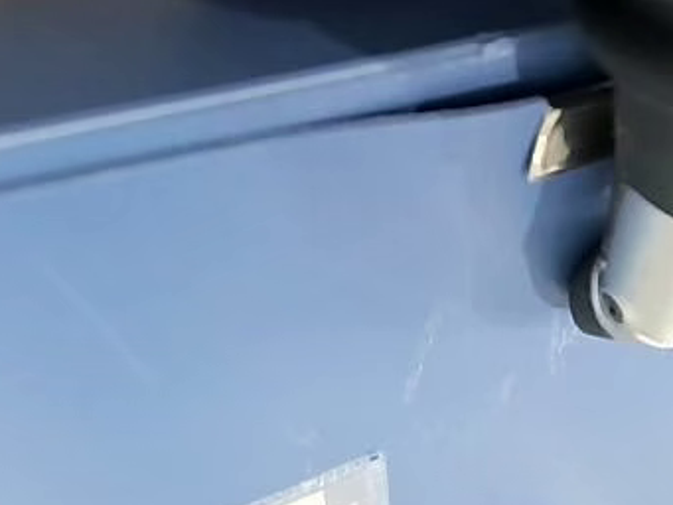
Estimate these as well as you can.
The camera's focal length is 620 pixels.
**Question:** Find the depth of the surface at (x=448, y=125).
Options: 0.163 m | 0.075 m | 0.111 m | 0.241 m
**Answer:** 0.075 m

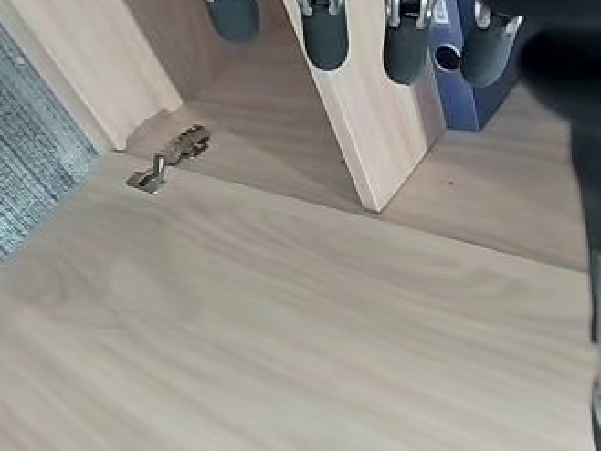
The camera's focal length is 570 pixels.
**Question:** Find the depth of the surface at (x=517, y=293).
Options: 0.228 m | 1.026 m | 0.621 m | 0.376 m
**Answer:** 0.376 m

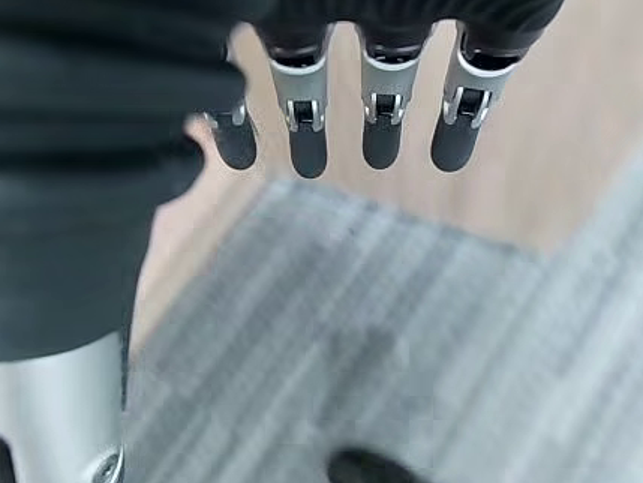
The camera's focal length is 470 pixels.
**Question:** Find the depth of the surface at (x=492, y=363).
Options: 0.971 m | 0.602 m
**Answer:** 0.602 m

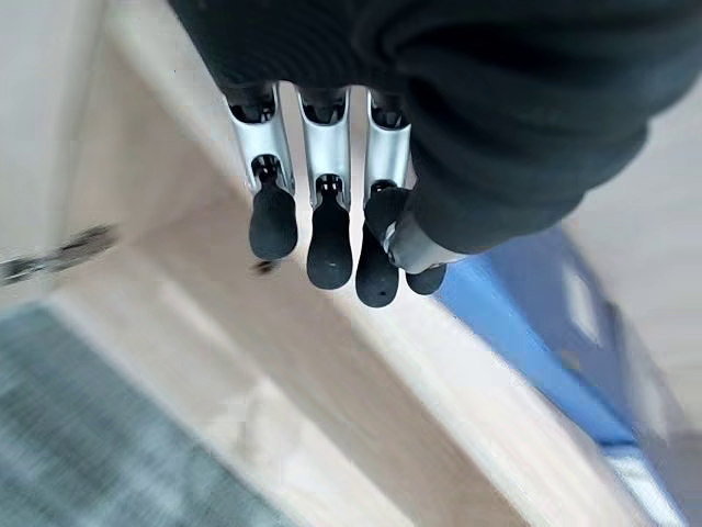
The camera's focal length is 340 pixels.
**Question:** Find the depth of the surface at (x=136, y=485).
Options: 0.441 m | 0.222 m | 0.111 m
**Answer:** 0.441 m

